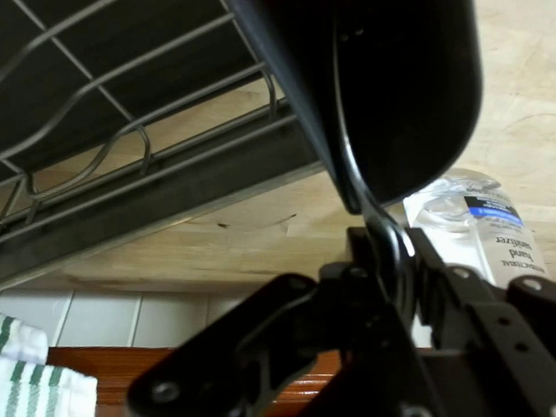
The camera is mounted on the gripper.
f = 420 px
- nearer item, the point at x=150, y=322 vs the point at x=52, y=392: The point at x=52, y=392.
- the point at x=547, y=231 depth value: 17.3 in.
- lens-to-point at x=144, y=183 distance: 9.9 in.
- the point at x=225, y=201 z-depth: 8.2 in.
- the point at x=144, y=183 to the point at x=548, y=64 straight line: 11.2 in.
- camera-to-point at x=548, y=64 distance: 11.4 in.
